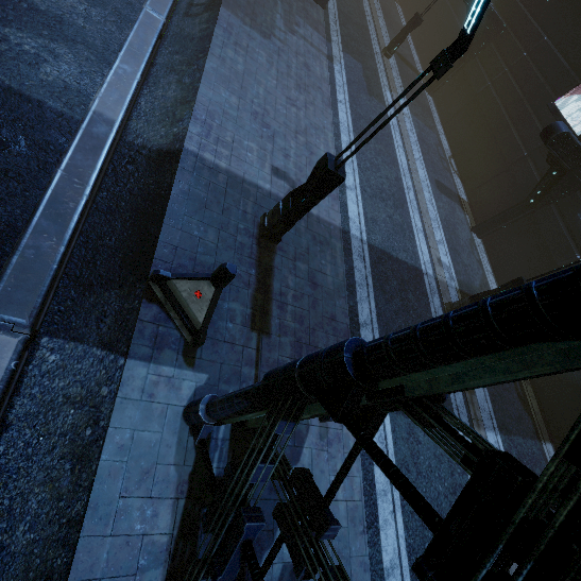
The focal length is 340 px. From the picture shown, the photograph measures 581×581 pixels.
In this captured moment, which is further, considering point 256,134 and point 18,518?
point 256,134

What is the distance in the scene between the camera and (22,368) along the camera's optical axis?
16.9ft

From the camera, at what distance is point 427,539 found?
24.7ft

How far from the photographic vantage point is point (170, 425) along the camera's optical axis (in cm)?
529

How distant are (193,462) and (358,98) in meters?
15.8

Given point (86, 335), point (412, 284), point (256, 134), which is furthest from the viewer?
point (412, 284)

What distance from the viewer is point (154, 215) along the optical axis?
6.93 meters

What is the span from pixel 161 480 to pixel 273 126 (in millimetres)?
9550

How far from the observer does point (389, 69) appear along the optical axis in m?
19.8

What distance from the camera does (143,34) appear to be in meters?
8.96

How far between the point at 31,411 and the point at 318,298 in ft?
19.5

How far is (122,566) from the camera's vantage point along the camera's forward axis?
170 inches

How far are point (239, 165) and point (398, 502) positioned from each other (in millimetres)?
8608

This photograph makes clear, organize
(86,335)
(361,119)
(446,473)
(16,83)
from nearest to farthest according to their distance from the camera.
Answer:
(86,335)
(16,83)
(446,473)
(361,119)

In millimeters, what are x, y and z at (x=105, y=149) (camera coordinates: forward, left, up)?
(6867, 3893, 2983)

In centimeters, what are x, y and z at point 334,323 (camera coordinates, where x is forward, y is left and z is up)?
(844, -105, -78)

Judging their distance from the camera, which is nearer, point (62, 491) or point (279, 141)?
point (62, 491)

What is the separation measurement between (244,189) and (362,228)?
4359mm

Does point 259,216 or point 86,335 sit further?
point 259,216

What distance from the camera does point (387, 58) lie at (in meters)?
20.5

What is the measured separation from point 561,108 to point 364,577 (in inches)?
778

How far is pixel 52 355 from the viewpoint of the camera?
5478mm

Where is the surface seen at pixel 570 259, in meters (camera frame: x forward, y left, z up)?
(13.83, -10.96, 1.25)
